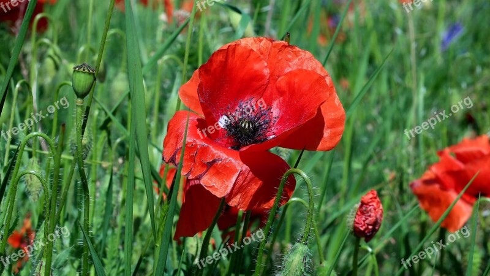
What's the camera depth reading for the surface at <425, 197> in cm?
53.2 centimeters
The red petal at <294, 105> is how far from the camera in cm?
39.2 centimeters
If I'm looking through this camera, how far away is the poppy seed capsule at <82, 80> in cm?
35.3 centimeters
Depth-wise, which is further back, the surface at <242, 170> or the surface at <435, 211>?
the surface at <435, 211>
